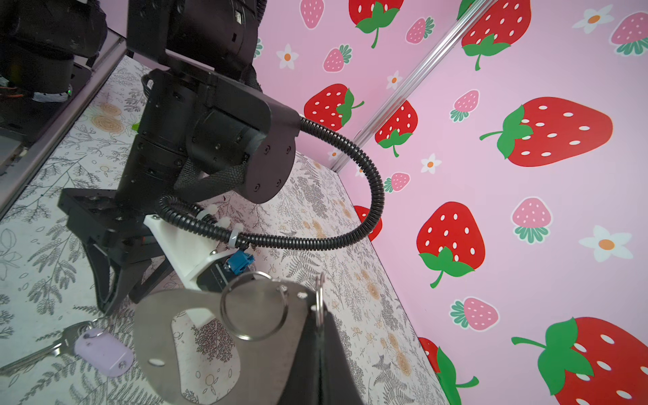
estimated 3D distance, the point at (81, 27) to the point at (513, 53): 926 millimetres
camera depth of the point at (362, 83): 800 millimetres
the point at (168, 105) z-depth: 167 millimetres
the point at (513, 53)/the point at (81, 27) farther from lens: The point at (513, 53)
